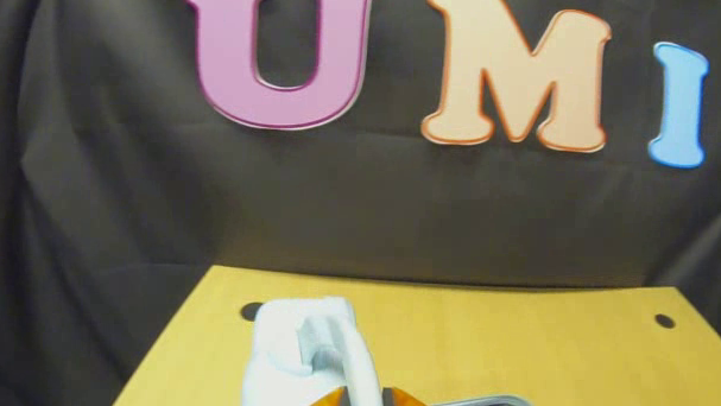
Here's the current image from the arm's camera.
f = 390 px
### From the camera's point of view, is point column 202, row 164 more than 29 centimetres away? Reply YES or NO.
YES

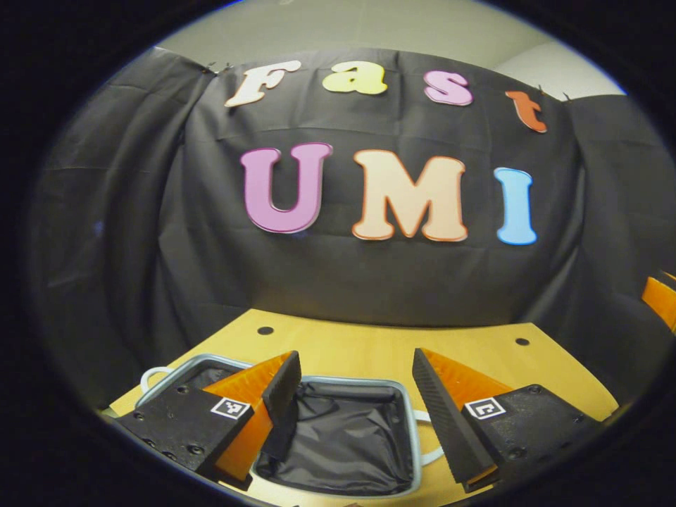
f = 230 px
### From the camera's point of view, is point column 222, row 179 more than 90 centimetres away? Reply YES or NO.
NO

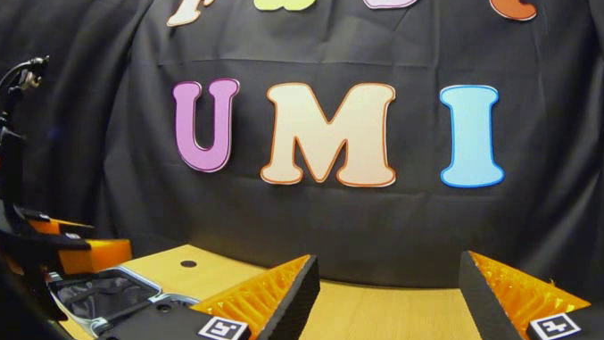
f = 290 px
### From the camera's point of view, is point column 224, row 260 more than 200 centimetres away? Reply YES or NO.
NO

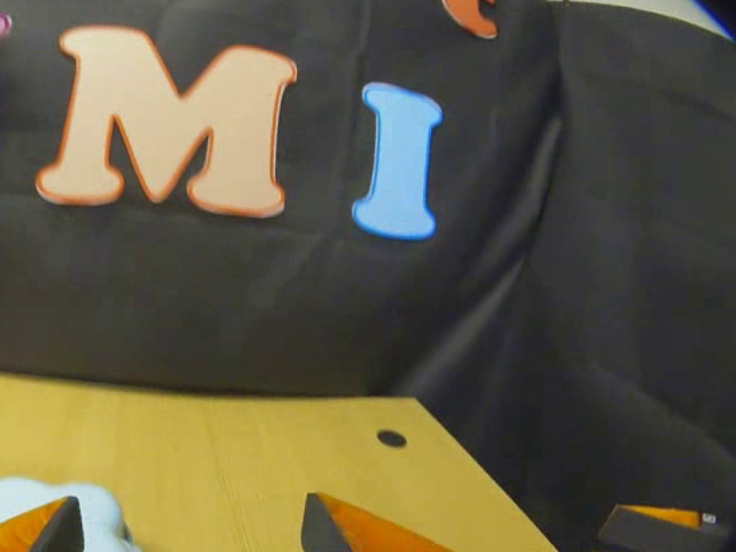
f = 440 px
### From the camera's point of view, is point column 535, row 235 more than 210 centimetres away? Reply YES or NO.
NO

